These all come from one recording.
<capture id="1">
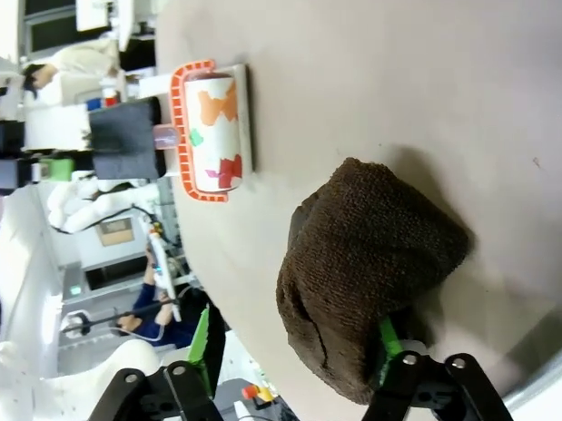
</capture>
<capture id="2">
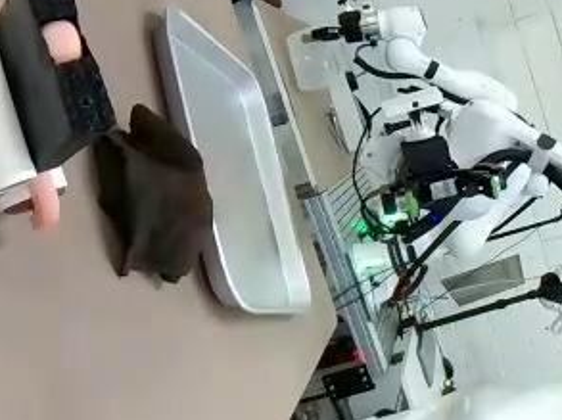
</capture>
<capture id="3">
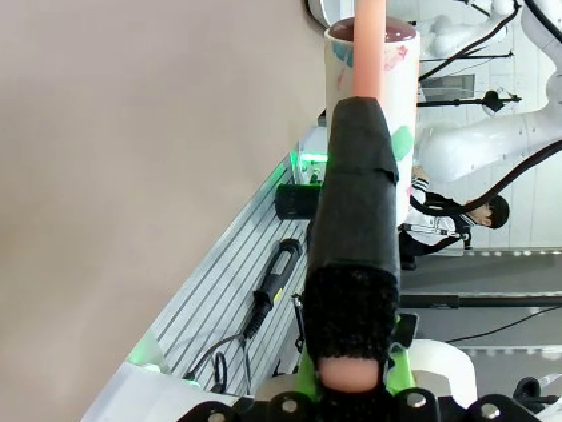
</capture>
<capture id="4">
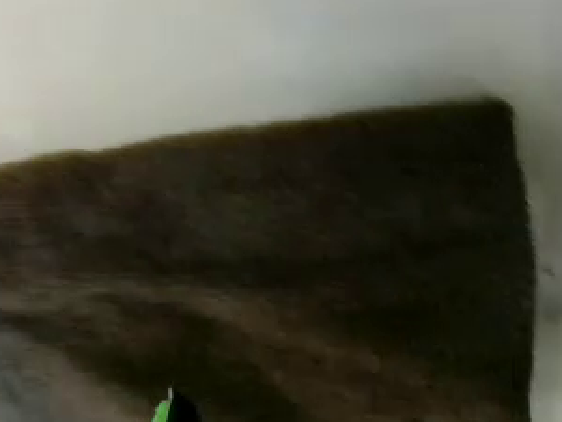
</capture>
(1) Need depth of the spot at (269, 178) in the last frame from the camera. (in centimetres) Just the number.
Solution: 15.2
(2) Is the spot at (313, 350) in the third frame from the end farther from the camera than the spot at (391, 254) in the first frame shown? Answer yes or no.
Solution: Yes.
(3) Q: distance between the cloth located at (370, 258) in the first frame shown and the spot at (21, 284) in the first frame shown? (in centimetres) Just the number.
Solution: 445.0
